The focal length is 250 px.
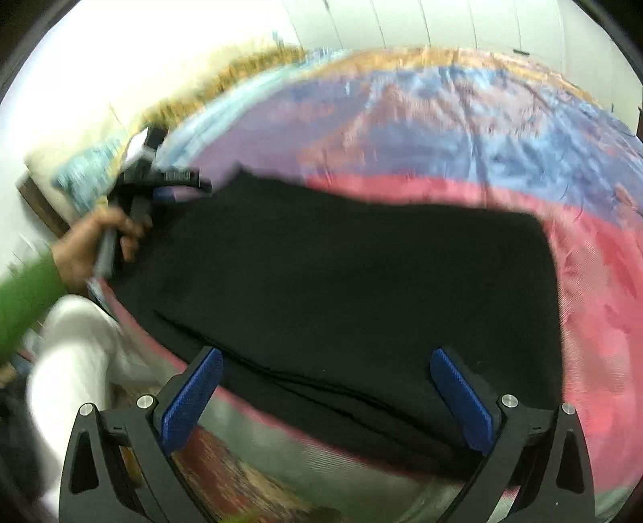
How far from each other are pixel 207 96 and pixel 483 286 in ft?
4.10

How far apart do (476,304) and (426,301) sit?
30mm

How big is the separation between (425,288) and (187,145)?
31.49 inches

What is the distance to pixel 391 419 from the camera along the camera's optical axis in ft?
0.31

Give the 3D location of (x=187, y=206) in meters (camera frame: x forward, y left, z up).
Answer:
(0.293, 0.190, 0.092)

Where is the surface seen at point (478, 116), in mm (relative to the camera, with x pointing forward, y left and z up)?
(292, -255, 262)

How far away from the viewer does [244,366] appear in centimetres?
13.2

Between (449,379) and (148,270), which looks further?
(148,270)

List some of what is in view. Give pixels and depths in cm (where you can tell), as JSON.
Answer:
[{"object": "satin bedspread", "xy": [461, 132], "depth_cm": 27.6}, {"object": "pants", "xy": [353, 281]}]

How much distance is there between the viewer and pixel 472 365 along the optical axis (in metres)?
0.10

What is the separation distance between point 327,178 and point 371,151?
76 mm

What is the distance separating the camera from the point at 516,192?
0.19 meters

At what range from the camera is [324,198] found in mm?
219

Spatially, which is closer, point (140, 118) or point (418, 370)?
point (418, 370)

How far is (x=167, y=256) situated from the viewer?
23.2 centimetres

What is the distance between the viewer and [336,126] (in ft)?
1.21

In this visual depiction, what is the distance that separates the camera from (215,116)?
25.56 inches

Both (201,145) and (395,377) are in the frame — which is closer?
(395,377)
